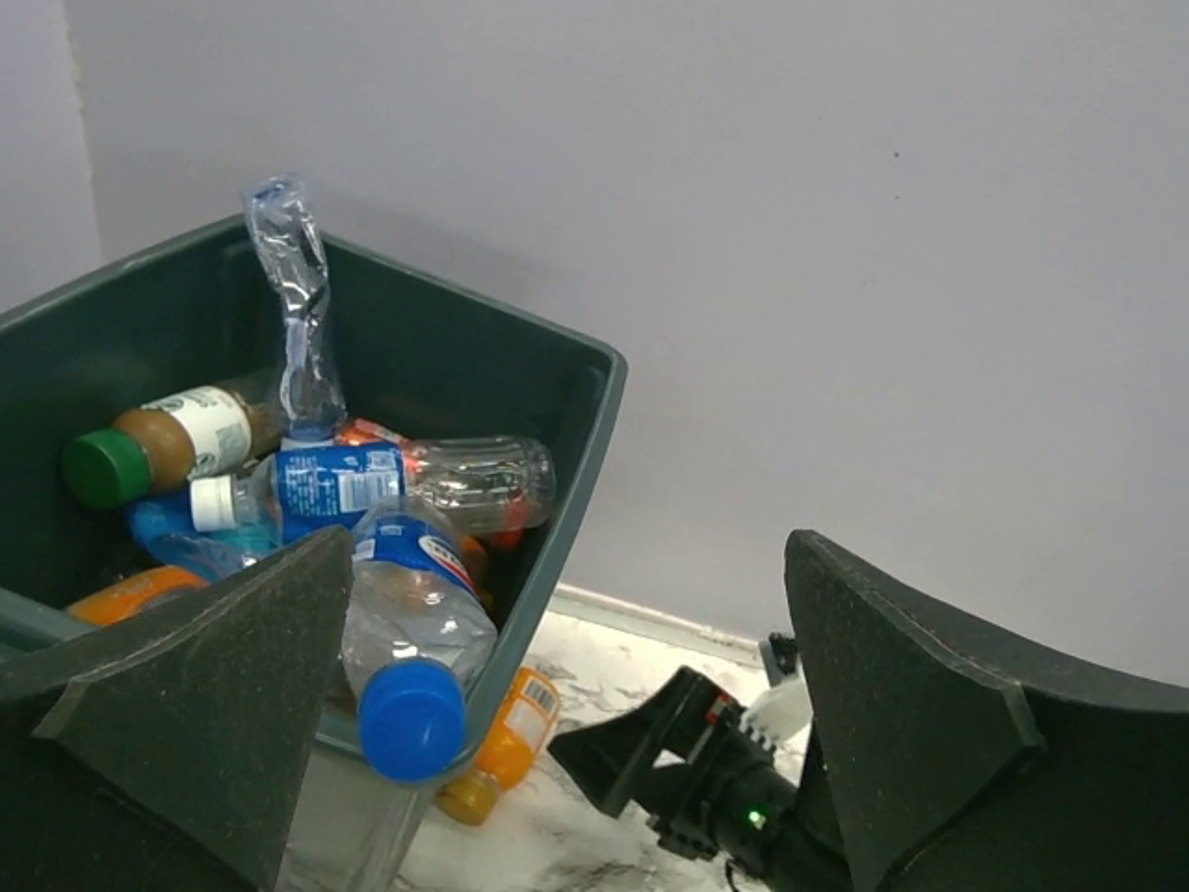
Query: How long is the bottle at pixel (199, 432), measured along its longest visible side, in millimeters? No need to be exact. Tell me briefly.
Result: Roughly 127 mm at its longest.
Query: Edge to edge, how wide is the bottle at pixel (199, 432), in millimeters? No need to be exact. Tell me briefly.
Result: Maybe 49 mm.
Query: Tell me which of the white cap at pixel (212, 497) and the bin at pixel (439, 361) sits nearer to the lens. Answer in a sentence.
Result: I'd say the white cap.
